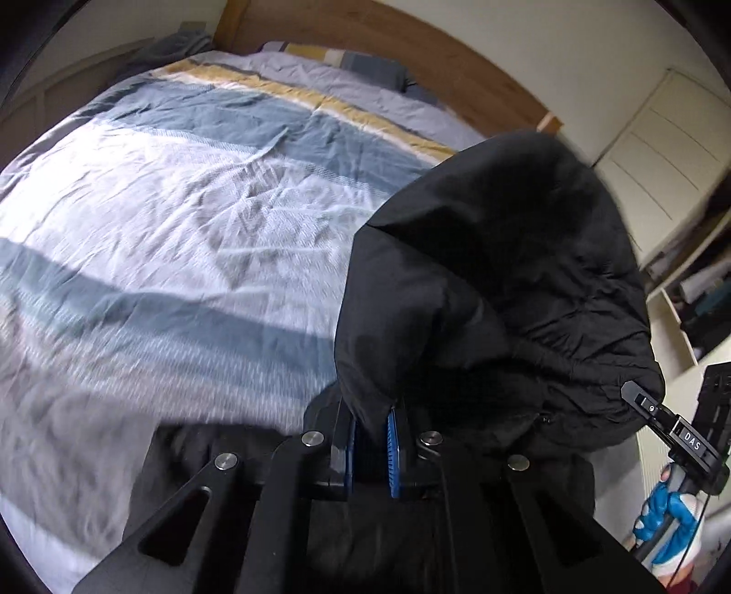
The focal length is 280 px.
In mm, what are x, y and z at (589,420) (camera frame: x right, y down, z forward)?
(179, 89, 167)

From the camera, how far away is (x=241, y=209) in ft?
1.02

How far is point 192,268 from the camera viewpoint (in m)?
0.24

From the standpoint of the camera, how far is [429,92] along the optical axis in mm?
1029

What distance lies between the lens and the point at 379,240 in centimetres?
13.0

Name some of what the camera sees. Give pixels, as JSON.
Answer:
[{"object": "black padded jacket", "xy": [494, 283]}]

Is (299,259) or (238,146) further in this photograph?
(238,146)

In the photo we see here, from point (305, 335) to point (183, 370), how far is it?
0.12 metres

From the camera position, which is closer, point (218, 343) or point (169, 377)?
point (169, 377)

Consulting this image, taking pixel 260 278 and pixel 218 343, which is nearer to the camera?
pixel 218 343

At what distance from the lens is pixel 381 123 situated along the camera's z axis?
792mm

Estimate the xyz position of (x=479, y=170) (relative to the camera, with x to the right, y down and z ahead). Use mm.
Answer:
(53, -69, 118)

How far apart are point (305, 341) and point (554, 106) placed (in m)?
1.81

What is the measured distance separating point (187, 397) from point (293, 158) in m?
0.42

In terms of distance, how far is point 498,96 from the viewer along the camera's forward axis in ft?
3.35

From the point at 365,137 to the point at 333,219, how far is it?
41.1cm

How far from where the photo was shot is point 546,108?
1028mm

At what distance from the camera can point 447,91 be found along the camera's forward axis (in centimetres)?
103.0
